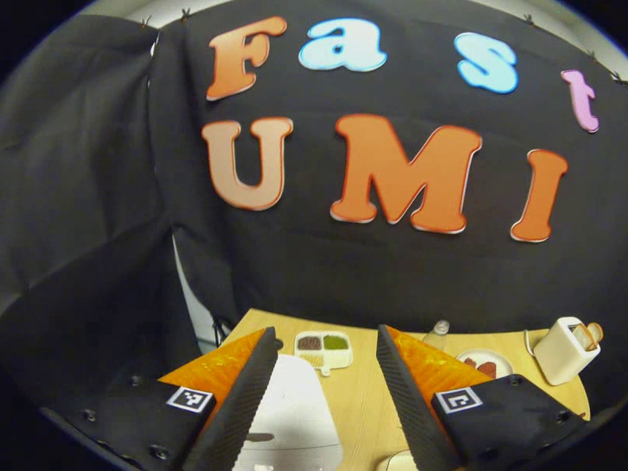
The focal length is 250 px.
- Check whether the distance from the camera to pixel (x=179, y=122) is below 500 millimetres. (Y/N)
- N
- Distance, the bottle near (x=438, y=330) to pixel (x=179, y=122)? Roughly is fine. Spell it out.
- One thousand fifty-six millimetres
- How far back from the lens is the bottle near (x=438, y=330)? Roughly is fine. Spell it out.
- Four hundred eighteen millimetres
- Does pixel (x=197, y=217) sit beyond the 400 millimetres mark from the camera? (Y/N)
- Y
